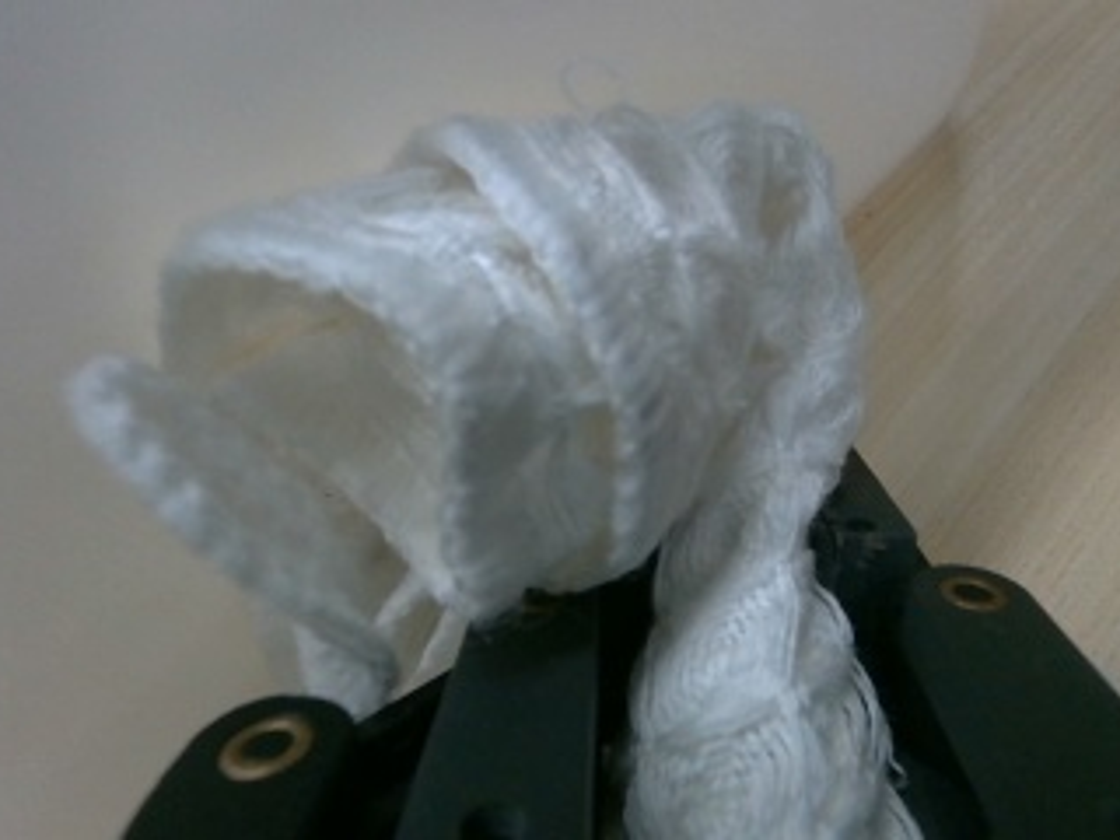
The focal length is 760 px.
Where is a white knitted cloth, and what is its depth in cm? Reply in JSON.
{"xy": [589, 421], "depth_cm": 6.5}
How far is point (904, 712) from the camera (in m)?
0.066
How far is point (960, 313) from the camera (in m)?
0.142
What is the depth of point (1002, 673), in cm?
6.2
